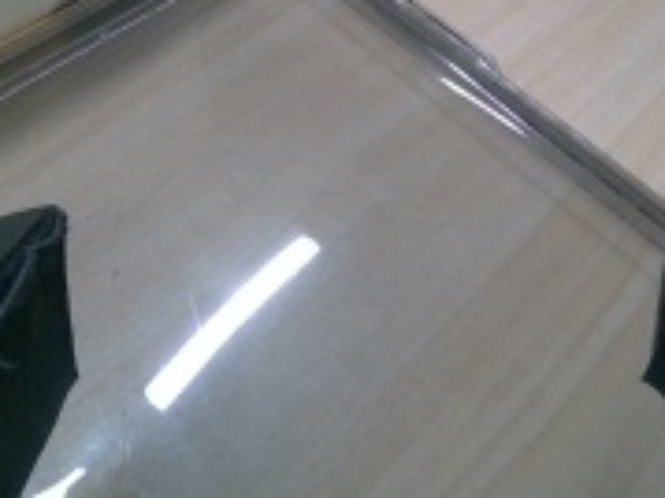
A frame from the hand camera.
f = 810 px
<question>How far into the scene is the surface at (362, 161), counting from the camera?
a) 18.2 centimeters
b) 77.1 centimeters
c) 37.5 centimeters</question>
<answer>a) 18.2 centimeters</answer>
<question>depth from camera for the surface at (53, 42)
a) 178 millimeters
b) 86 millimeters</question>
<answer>a) 178 millimeters</answer>
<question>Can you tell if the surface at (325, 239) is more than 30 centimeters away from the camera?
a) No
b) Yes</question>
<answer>a) No</answer>
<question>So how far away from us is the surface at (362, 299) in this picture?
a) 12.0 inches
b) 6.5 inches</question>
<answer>b) 6.5 inches</answer>
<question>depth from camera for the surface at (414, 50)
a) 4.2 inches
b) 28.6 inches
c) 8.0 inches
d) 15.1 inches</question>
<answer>c) 8.0 inches</answer>
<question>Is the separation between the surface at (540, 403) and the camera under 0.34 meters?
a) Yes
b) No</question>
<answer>a) Yes</answer>
